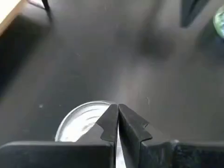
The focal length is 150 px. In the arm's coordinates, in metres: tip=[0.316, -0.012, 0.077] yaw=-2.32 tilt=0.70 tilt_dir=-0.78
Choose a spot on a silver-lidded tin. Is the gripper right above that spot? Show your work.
Silver-lidded tin: pixel (79, 123)
Spot straight below the gripper: (111, 124)
Offset right in the picture ≈ -0.040 m
Offset up in the picture ≈ -0.001 m
Picture right, in the arm's axes = (cos(yaw), sin(yaw)) = (cos(-2.32), sin(-2.32)) = (-0.681, -0.732)
Picture up, in the arm's axes = (-sin(yaw), cos(yaw)) = (0.732, -0.681)
Move = offset right * picture right + offset up * picture up = -0.040 * (-0.681, -0.732) + (-0.001) * (0.732, -0.681) = (0.027, 0.030) m
New position = tip + move = (0.316, -0.012) + (0.027, 0.030) = (0.343, 0.018) m
Distance to move = sqrt(0.027^2 + 0.030^2) = 0.040 m
Lined up (within 0.02 m)? 0.040 >= 0.02, so no
